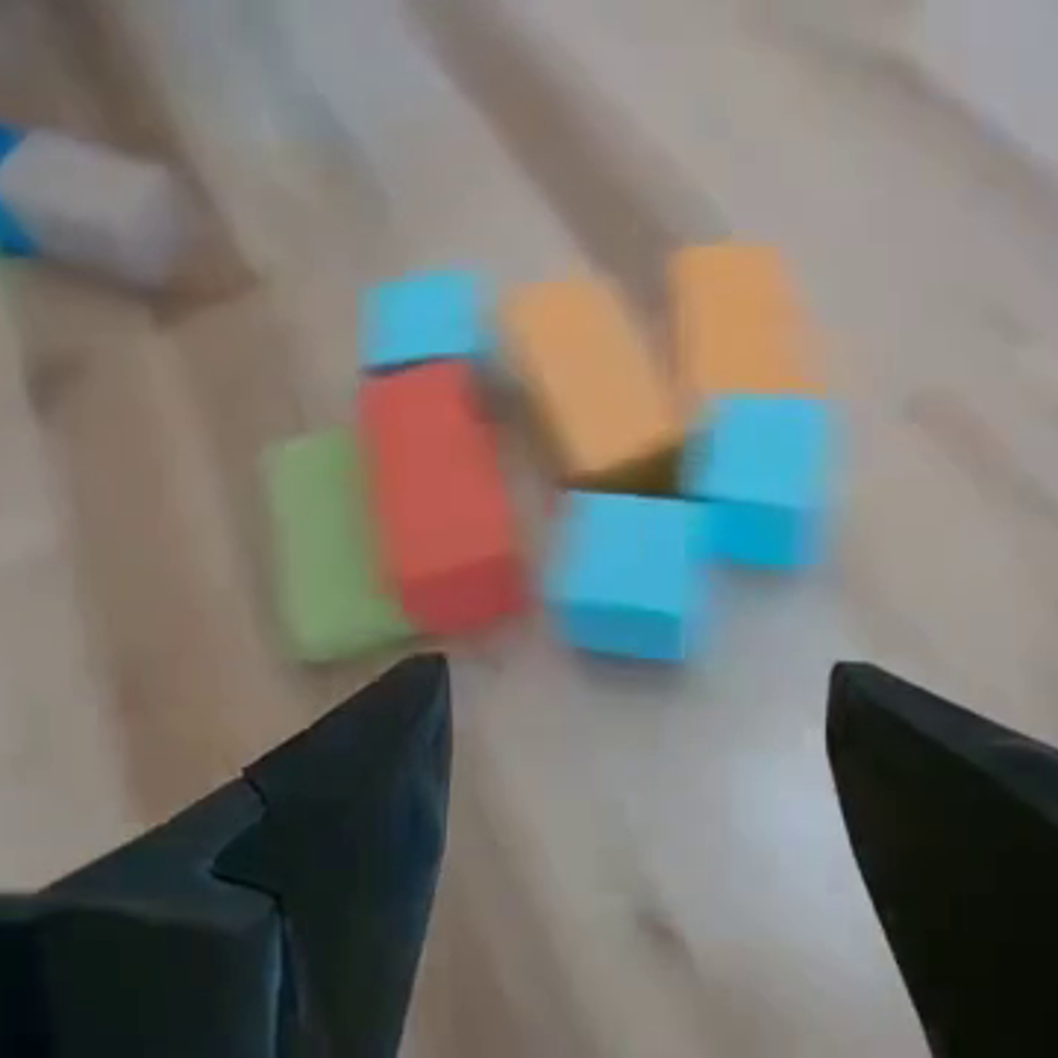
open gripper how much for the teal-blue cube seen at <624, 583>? I'd say 3.3 cm.
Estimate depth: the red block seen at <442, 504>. Its depth is about 22.1 cm.
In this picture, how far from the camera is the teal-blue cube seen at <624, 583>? Looks like 20.5 cm.
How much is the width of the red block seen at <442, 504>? Best guess: 3.2 cm.
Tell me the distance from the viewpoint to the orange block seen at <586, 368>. Approximately 23.6 cm.
